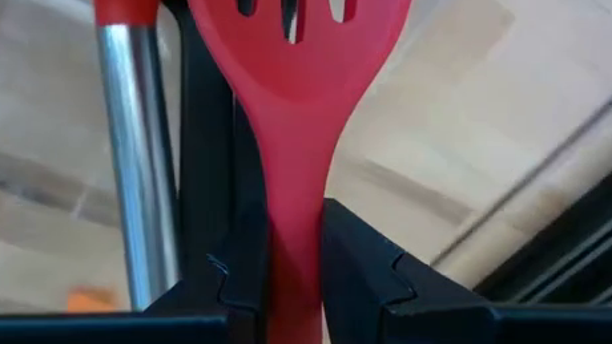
1. between point <258, 319> and point <594, 12> which is further from camera
It's point <594, 12>.
2. is point <64, 79> nearer to camera compared to point <470, 190>
yes
3. Is point <39, 83> more than 3 inches from where the picture was taken?
yes
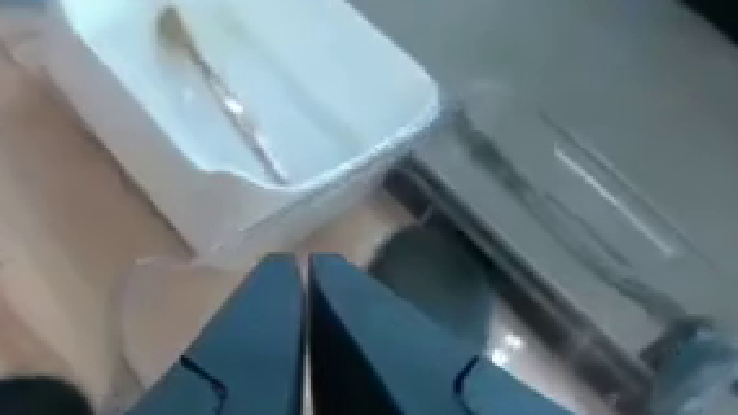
4. between point <47, 107> and point <690, 1> which is further from camera
It's point <690, 1>.
5. is point <1, 16> nearer to camera compared to point <682, 3>
yes
6. Is point <560, 188> more than 40 inches from where the picture was taken?
no
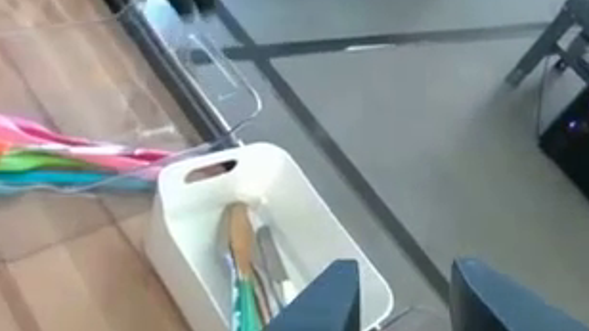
7. between point <190, 238> and point <454, 178> which is further from camera
It's point <454, 178>.
8. is point <477, 115> nearer to camera compared to point <201, 148>
no
9. Is point <521, 280> more than 40 inches from where the picture was taken?
yes
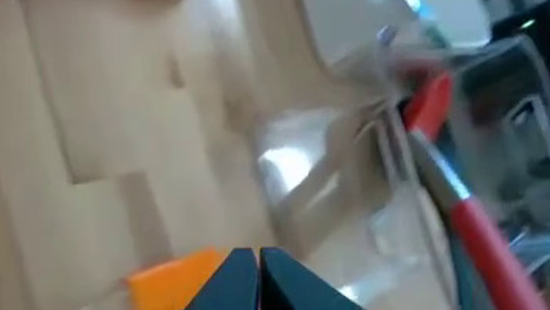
10. between point <244, 155> and point <378, 144> which is further from camera
It's point <378, 144>.
11. is point <220, 166> nearer to camera compared to point <481, 27>
yes
12. Is point <524, 31> more than 200 inches from where the picture was taken?
no
